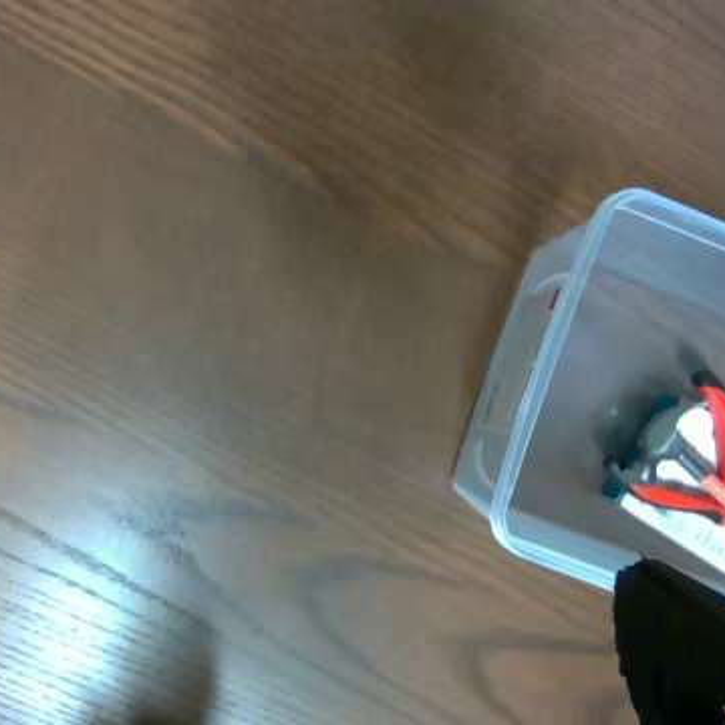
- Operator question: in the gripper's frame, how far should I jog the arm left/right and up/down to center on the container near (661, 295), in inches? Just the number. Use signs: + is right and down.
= 9.0, 2.7
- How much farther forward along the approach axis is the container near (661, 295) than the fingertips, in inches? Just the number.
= 12.7
